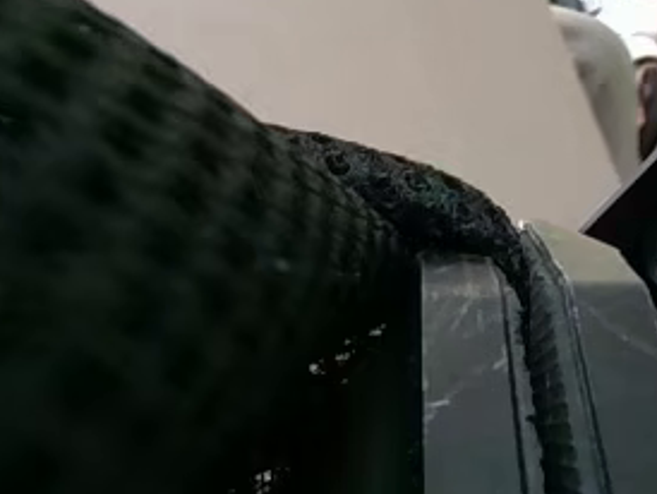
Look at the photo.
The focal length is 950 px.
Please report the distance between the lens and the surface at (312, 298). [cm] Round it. 7 cm
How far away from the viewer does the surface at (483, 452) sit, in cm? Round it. 6 cm
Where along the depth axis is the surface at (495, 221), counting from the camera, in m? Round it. 0.10 m
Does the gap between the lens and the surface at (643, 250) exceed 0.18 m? no
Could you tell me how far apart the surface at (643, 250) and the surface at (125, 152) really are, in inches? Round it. 3 in
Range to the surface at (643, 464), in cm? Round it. 6 cm
